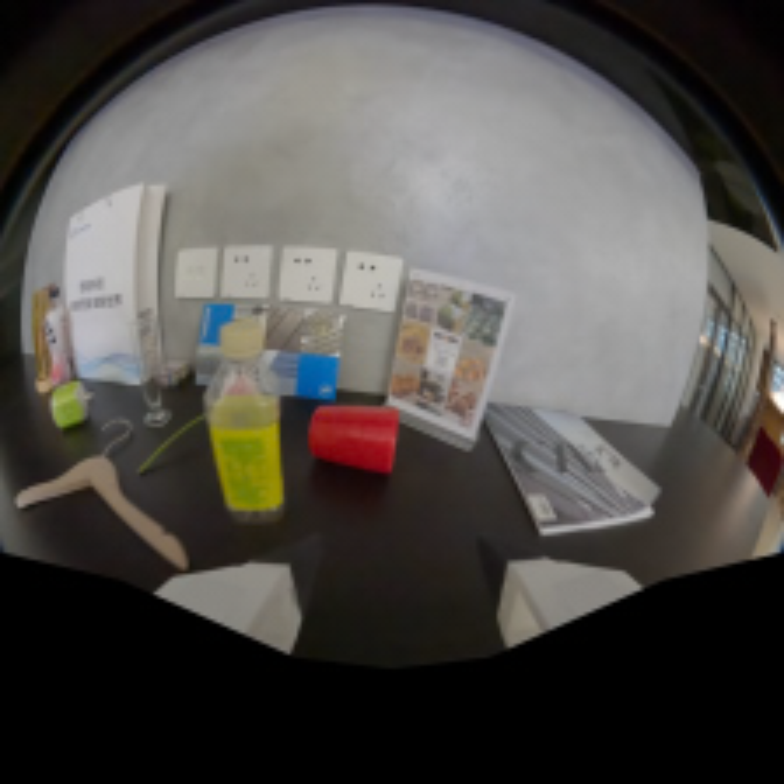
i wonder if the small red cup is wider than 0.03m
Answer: yes
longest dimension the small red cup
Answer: ~0.090m
